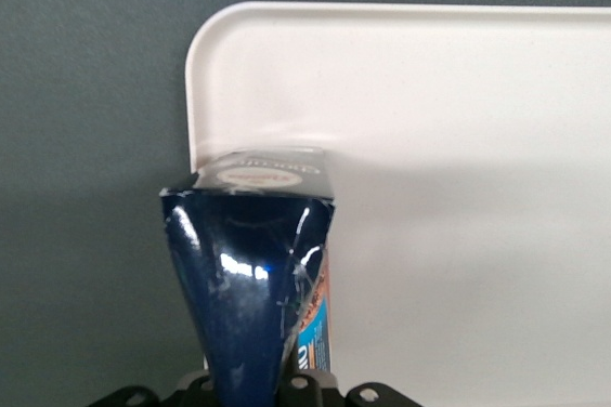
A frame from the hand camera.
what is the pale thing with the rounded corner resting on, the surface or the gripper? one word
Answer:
surface
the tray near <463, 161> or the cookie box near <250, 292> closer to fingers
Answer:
the cookie box
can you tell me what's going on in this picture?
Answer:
a robot gripper is at a shiny dark blue package by the left edge of a cream tray on a dark grey surface.
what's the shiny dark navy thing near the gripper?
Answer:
it looks like a glossy cardboard package or box.
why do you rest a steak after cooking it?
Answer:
so it keeps its juices
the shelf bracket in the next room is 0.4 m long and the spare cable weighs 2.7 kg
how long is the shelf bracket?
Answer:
the shelf bracket is 0.4 m long.
